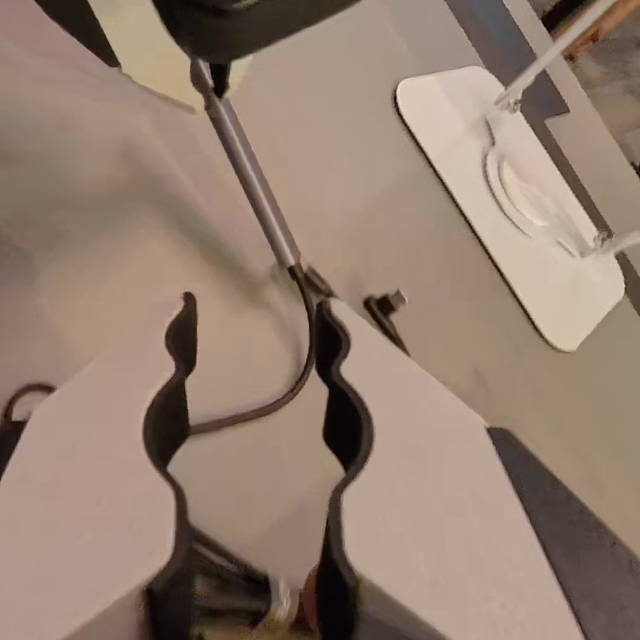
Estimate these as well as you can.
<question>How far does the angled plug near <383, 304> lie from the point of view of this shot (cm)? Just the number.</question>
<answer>32.9</answer>
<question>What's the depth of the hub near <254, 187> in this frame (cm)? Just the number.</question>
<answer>29.0</answer>
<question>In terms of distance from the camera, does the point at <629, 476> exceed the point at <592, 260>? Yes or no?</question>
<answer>no</answer>
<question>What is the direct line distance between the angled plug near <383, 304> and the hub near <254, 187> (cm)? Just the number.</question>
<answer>9.3</answer>
